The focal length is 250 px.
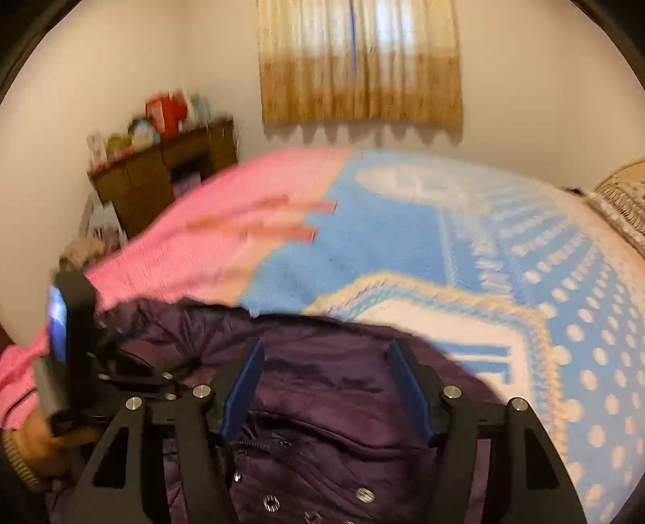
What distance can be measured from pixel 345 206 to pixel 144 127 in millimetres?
1761

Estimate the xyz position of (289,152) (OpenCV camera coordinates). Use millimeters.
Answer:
(-147, -504, 917)

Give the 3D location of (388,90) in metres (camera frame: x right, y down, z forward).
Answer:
(0.411, -1.206, 1.235)

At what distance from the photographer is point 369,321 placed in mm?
241

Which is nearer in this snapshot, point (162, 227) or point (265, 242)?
point (265, 242)

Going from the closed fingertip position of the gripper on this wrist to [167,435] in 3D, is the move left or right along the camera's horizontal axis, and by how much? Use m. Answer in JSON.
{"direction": "left", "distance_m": 0.055}

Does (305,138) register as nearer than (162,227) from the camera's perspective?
No

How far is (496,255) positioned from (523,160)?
1.616m

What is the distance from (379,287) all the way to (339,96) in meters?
1.638

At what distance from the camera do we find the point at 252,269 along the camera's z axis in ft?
1.036

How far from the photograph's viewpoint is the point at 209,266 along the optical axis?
32.5cm

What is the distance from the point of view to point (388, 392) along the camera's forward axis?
0.523 feet

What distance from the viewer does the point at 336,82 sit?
1299 mm

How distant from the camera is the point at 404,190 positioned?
0.523 meters

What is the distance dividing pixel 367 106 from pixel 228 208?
1400 millimetres

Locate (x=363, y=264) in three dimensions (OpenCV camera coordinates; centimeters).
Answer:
(4.8, -1.5, 31.3)

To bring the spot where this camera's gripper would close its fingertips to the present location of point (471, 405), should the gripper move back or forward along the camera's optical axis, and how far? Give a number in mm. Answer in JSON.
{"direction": "back", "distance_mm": 68}

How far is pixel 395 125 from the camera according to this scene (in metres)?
1.420

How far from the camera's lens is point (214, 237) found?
38.6 centimetres

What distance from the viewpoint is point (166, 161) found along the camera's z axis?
48.38 inches

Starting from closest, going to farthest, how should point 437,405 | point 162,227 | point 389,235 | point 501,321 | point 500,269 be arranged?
point 437,405, point 501,321, point 500,269, point 389,235, point 162,227

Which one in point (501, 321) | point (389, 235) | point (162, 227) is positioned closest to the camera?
point (501, 321)

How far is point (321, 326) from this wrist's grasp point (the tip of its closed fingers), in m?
0.086

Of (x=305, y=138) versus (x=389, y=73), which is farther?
(x=305, y=138)

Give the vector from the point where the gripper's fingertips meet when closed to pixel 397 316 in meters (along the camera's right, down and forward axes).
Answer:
(0.072, 0.004, 0.114)

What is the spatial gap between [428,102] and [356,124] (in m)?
0.539

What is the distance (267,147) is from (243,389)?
208.3cm
